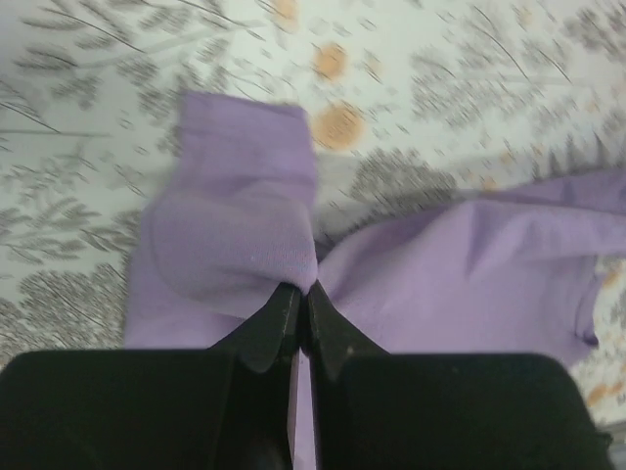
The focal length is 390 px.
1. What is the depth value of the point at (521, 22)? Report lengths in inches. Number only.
10.2
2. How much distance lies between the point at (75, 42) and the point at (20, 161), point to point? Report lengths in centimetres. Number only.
6.6
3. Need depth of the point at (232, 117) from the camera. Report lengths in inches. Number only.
8.6
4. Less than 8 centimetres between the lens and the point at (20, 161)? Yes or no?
No.
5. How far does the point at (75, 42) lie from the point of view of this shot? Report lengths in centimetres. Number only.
18.3
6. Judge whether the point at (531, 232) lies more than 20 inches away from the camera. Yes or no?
No.
